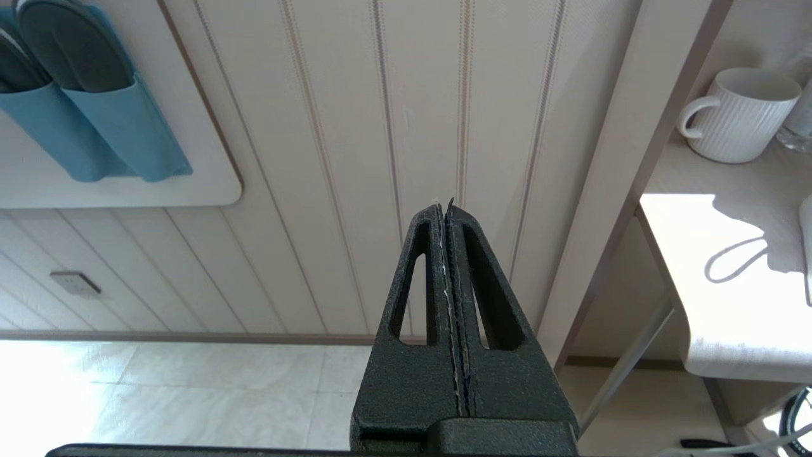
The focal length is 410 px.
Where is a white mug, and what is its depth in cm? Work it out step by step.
Pixel: (751, 97)
Edge pixels: (709, 90), (772, 137)
Size in the image = √((772 - 709)² + (137 - 90)²) = 79 px
Real size ≈ 9.1 cm
Depth = focal length × real size / size in the image = 410 × 9.1 / 79 = 47.2 cm
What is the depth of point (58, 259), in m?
0.897
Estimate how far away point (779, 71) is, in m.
0.520
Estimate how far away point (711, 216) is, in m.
0.453
